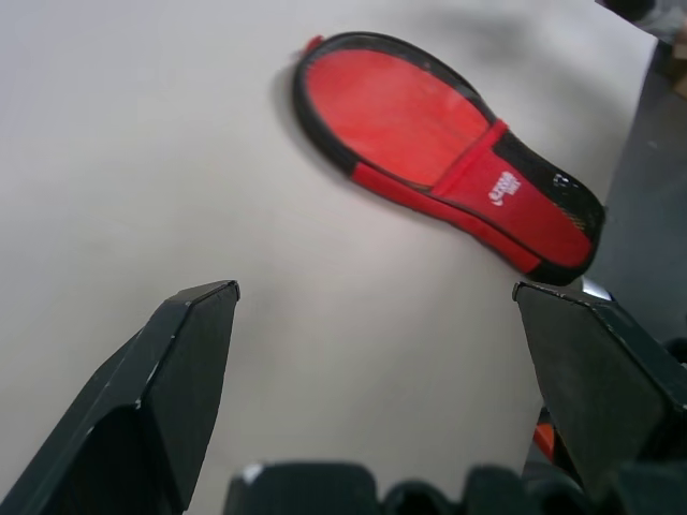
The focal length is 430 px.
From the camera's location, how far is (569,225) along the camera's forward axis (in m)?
0.312

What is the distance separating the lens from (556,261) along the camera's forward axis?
28.8cm

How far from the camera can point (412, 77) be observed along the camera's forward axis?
0.359 m

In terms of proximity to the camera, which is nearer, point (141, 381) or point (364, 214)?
point (141, 381)

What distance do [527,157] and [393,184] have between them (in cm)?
13.6

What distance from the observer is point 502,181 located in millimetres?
318

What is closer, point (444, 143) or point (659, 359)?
point (659, 359)

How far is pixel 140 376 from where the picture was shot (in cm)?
6.1

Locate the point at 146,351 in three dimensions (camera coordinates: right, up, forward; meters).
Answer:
(-0.030, -0.014, 0.065)

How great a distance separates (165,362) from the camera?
0.064m

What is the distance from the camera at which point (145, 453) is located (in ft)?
0.203

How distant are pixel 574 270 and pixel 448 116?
157mm

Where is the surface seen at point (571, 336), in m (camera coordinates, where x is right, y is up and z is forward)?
(0.044, -0.015, 0.081)

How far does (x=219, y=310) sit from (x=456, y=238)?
232mm

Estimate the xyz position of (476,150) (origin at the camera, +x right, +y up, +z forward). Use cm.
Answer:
(10.4, 8.5, 33.0)

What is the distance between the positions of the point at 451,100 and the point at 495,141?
53 millimetres

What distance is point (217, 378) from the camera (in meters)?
0.086

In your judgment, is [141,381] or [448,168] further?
[448,168]

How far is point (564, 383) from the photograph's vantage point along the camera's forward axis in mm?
82

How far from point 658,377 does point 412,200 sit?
23.1cm
